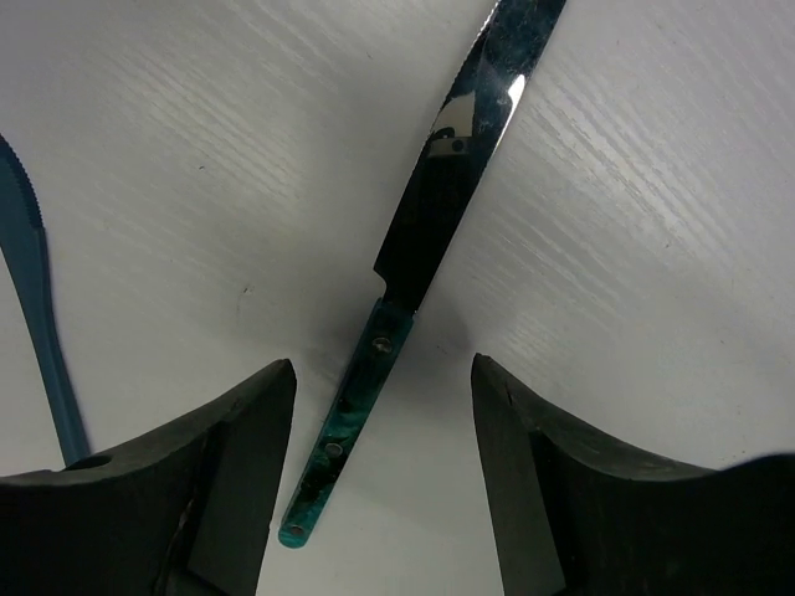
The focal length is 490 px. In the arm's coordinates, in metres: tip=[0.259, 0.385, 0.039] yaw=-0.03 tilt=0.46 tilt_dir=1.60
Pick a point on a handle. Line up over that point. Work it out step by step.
Handle: at (348, 422)
Spot straight below the gripper: (384, 350)
Error right in the image ≈ -0.013 m
Error up in the image ≈ -0.028 m
Image right, in the arm's axes = (cos(yaw), sin(yaw)) = (cos(-0.03), sin(-0.03)) = (1.000, -0.030)
Image up, in the arm's axes = (-sin(yaw), cos(yaw)) = (0.030, 1.000)
Move = error right × image right + error up × image up = -0.013 × (1.000, -0.030) + (-0.028) × (0.030, 1.000) = (-0.014, -0.028) m
New position = tip + move = (0.259, 0.385) + (-0.014, -0.028) = (0.245, 0.357) m
Length of the move = √((-0.014)² + (-0.028)²) = 0.031 m
Lined up before the move (within 0.02 m)? 0.031 ≥ 0.02, so no
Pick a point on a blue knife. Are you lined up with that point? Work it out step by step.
Blue knife: at (37, 311)
Spot straight below the gripper: (384, 350)
Error right in the image ≈ -0.111 m
Error up in the image ≈ 0.014 m
Image right, in the arm's axes = (cos(yaw), sin(yaw)) = (cos(-0.03), sin(-0.03)) = (1.000, -0.030)
Image up, in the arm's axes = (-sin(yaw), cos(yaw)) = (0.030, 1.000)
Move = error right × image right + error up × image up = -0.111 × (1.000, -0.030) + 0.014 × (0.030, 1.000) = (-0.111, 0.017) m
New position = tip + move = (0.259, 0.385) + (-0.111, 0.017) = (0.148, 0.402) m
Length of the move = √((-0.111)² + 0.017²) = 0.112 m
Lined up (within 0.02 m)? 0.112 ≥ 0.02, so no
